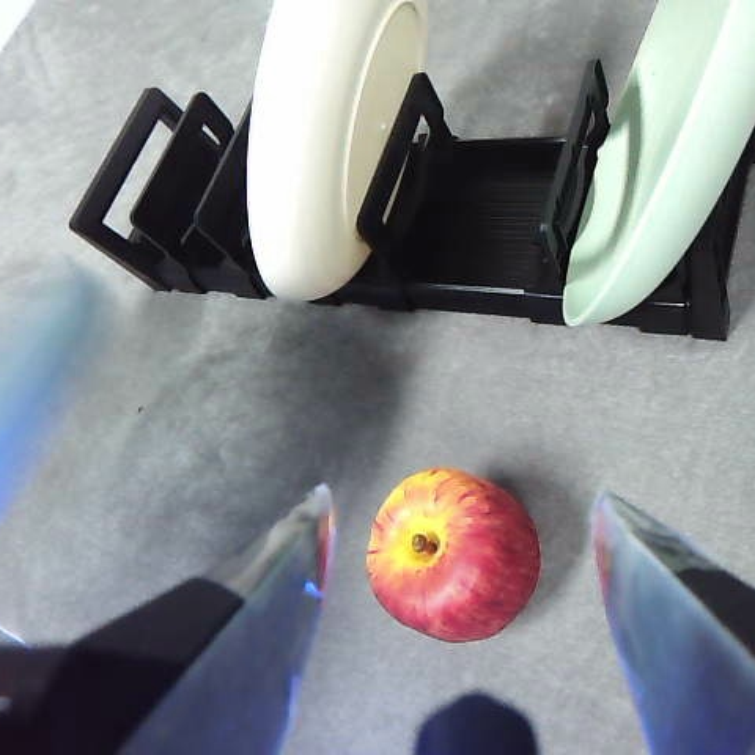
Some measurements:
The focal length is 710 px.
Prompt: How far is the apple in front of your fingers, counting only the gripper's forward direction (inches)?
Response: 4.6 inches in the pointing direction.

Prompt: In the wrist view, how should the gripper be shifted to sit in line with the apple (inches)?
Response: 0.1 inches left and 3.6 inches down, roughly.

